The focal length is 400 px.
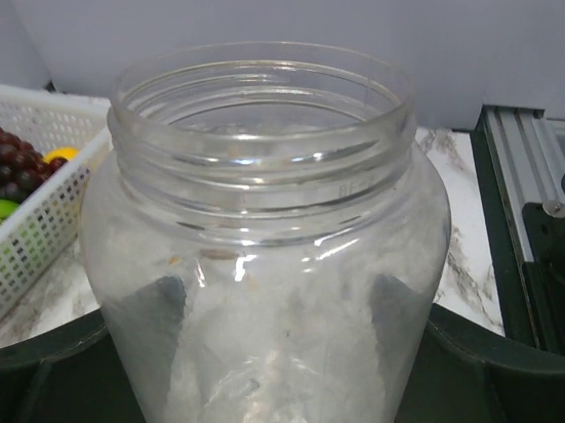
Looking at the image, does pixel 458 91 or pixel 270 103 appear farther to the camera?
pixel 458 91

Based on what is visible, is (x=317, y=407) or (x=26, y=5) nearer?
(x=317, y=407)

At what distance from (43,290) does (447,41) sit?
0.593m

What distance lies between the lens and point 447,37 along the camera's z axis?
55.5 centimetres

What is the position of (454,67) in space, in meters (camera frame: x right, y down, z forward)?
(0.251, -0.211, 0.584)

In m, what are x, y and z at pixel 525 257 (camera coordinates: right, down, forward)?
(0.268, 0.051, 0.429)

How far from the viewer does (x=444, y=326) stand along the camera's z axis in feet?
0.294

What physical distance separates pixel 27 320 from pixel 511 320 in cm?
47.7

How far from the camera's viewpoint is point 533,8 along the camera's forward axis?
51.3 centimetres

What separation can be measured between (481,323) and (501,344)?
0.345 meters

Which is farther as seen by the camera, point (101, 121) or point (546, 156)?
point (546, 156)

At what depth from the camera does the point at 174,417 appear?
0.062 m

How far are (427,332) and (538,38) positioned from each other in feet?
1.985

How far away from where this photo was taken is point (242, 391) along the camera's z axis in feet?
0.195

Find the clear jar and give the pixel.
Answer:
(266, 213)

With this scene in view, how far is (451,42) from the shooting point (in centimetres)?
56.0

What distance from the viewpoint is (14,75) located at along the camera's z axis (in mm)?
657

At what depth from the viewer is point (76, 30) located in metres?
0.655
